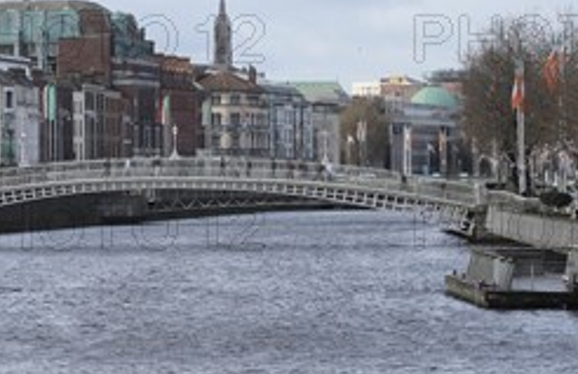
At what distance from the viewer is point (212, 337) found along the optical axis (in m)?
71.9

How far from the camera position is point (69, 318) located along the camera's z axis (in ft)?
261

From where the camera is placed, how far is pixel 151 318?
3120 inches

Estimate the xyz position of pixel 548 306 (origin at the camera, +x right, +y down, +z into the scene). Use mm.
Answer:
(7488, 3462, 77944)

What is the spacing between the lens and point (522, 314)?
255 feet

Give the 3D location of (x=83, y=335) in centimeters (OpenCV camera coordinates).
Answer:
(-559, 402, 7292)

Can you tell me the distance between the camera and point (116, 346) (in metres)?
69.0

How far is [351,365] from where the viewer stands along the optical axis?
63.0m

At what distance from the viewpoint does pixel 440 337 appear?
70.5 metres

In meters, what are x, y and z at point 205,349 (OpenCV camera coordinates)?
(-2.11, 4.11, 68.18)

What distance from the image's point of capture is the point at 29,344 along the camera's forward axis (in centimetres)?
6999

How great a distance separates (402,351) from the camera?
2621 inches
